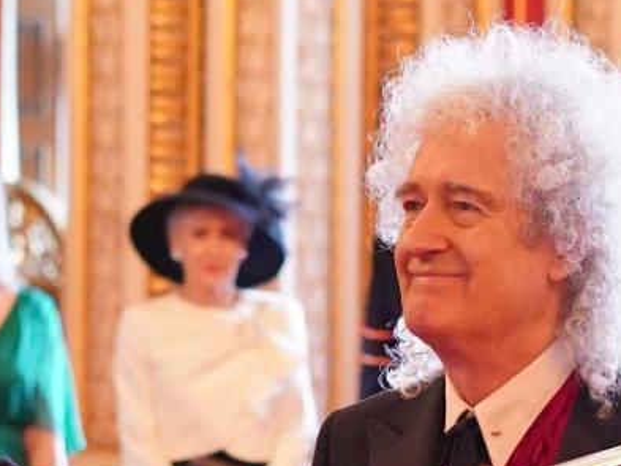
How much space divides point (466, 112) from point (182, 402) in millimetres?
3104

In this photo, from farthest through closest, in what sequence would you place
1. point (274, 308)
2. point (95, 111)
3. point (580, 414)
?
point (95, 111) > point (274, 308) > point (580, 414)

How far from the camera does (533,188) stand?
95.2 inches

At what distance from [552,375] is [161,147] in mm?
4281

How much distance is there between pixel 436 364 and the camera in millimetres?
2665

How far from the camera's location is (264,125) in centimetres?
643

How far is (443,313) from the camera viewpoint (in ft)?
7.93

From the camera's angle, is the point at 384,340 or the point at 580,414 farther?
the point at 384,340

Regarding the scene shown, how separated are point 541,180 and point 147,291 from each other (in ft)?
13.8

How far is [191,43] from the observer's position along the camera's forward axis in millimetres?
6596

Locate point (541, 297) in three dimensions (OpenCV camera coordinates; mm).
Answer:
(277, 78, 2429)

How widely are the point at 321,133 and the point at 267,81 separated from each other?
24 cm

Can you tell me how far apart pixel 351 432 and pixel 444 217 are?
0.34 metres

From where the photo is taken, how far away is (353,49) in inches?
256

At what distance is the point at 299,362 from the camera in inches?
218

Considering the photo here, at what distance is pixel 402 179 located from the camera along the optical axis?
8.57ft

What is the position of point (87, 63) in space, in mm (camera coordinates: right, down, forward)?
(-745, -567, 6627)

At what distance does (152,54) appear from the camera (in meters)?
6.61

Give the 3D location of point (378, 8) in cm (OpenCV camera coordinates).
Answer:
(22, -74, 661)

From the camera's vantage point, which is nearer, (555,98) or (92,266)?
(555,98)

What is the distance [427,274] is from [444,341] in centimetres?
8

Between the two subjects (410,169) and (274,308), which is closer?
(410,169)

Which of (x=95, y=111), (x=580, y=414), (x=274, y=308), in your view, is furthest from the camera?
(x=95, y=111)
